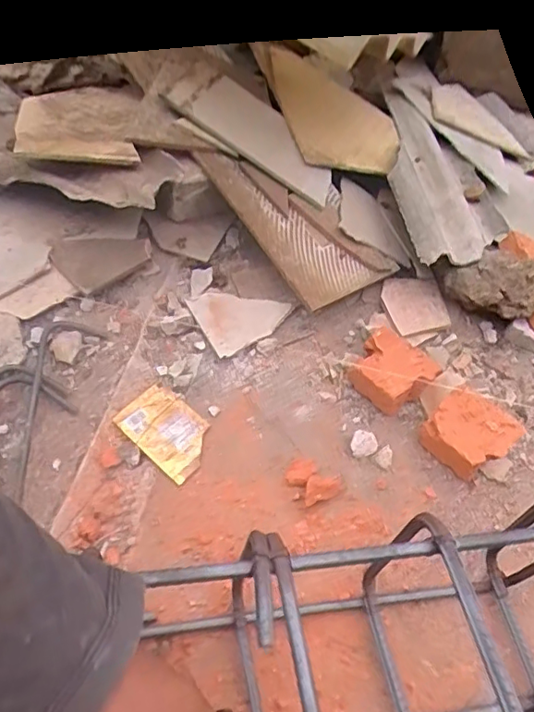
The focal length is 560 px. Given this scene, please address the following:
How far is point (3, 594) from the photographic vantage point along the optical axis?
249mm

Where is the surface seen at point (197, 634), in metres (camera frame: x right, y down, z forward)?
(-0.063, 0.251, 0.502)

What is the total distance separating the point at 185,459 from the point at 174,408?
6.2 cm

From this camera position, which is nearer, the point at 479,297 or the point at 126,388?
the point at 126,388

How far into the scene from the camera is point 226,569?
0.35m

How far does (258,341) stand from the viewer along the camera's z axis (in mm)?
674

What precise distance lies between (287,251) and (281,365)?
0.14m

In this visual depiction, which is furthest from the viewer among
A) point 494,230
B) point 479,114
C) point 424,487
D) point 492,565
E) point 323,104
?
point 479,114

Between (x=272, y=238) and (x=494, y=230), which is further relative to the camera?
(x=494, y=230)

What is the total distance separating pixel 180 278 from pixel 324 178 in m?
0.24

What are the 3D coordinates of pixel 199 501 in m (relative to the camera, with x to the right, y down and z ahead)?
(-0.070, 0.150, 0.573)

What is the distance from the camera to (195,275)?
0.73 meters

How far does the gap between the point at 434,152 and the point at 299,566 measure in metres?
0.69

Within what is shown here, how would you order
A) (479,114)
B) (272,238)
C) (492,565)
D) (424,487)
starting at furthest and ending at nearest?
1. (479,114)
2. (272,238)
3. (424,487)
4. (492,565)

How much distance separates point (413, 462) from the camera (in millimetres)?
619

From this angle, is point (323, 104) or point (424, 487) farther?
point (323, 104)

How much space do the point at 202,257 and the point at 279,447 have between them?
0.914ft

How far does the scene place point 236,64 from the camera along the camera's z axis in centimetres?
82.3

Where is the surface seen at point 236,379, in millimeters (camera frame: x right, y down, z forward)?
(-35, 28, 650)

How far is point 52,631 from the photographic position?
0.817ft

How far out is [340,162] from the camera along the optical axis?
0.77 m

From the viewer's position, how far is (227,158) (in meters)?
0.72

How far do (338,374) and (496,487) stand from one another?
0.21m
